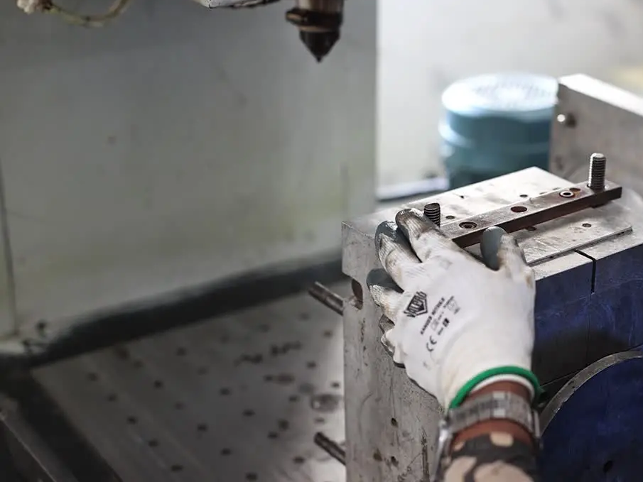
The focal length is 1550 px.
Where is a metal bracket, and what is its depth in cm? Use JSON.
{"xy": [531, 211], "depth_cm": 141.5}
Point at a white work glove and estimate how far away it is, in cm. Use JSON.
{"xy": [455, 307], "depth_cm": 130.7}
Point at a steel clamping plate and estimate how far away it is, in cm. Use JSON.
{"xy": [617, 422], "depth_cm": 137.8}
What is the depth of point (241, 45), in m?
1.857
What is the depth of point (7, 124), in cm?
170.3
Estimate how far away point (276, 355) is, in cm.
182.7
